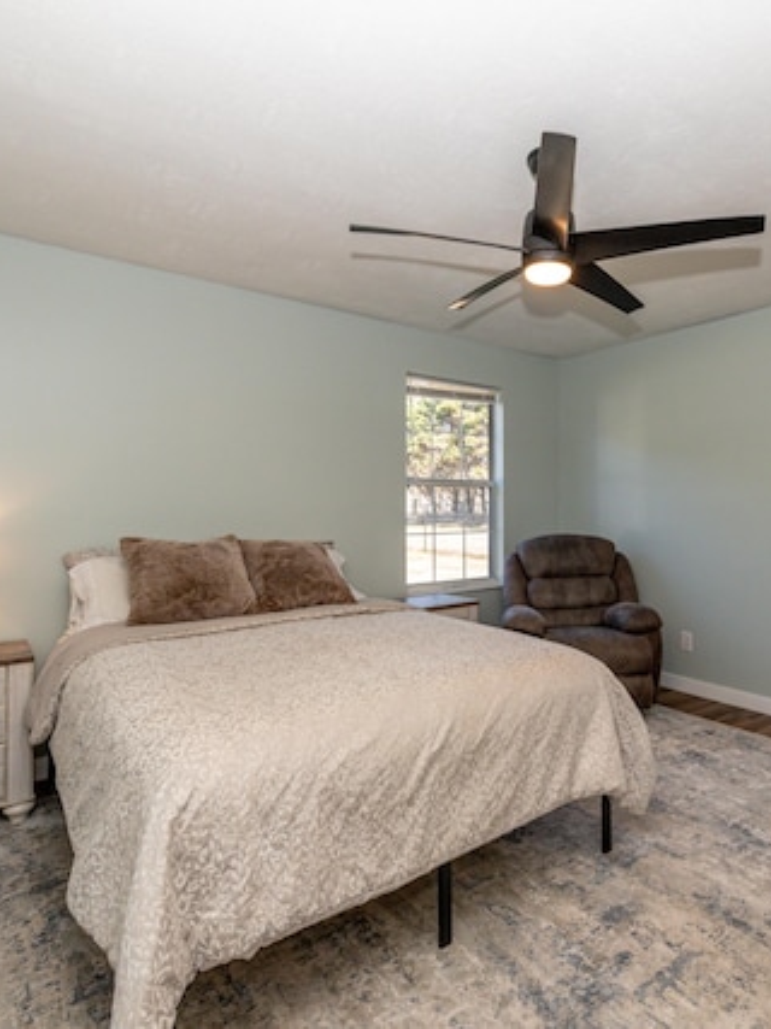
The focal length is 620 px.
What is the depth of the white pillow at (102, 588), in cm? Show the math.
Edges: (99, 555), (99, 627)
True size ≈ 32.6 cm
Size in the image = 627 - 555 = 72 px
Depth = focal length × true size / size in the image = 620 × 32.6 / 72 = 280.7 cm
